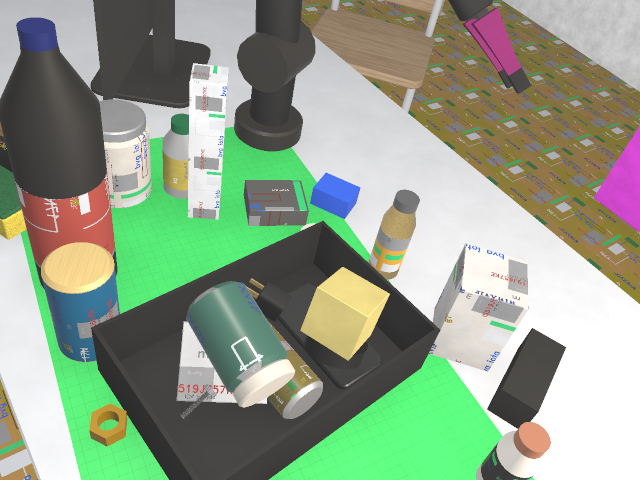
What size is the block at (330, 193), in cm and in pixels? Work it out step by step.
Actual size ≈ 6.2 cm
Opposite edges: (314, 186), (354, 204)
Size in the image = √((354 - 314)² + (204 - 186)²) = 44 px
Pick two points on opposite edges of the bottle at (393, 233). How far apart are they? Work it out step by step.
Actual size ≈ 4.0 cm
Opposite edges: (380, 228), (410, 239)
Size in the image = √((410 - 380)² + (239 - 228)²) = 32 px
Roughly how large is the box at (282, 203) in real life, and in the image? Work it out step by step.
Actual size ≈ 8.5 cm
Opposite edges: (245, 203), (306, 203)
Size in the image = 306 - 245 = 61 px
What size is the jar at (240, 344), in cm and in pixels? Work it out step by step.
Actual size ≈ 11.4 cm
Opposite edges: (208, 289), (270, 394)
Size in the image = √((270 - 208)² + (394 - 289)²) = 122 px
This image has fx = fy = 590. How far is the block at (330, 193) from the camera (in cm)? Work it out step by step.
Distance = focal length · actual size / size in the image = 590 · 6.2 / 44 = 83.1 cm
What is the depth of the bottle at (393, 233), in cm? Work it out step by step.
Distance = focal length · actual size / size in the image = 590 · 4.0 / 32 = 73.8 cm
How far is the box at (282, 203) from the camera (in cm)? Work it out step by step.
Distance = focal length · actual size / size in the image = 590 · 8.5 / 61 = 82.2 cm
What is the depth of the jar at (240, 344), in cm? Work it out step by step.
Distance = focal length · actual size / size in the image = 590 · 11.4 / 122 = 55.1 cm
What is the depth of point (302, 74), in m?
1.138
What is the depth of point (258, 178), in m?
0.895
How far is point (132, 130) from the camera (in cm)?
72.7
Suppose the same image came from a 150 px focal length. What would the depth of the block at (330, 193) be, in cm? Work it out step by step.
Distance = focal length · actual size / size in the image = 150 · 6.2 / 44 = 21.1 cm
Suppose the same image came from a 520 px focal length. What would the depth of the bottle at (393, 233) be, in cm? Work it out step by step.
Distance = focal length · actual size / size in the image = 520 · 4.0 / 32 = 65.0 cm
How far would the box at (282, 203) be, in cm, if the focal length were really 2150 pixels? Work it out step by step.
Distance = focal length · actual size / size in the image = 2150 · 8.5 / 61 = 299.6 cm
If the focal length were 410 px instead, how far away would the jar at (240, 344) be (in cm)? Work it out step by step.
Distance = focal length · actual size / size in the image = 410 · 11.4 / 122 = 38.3 cm
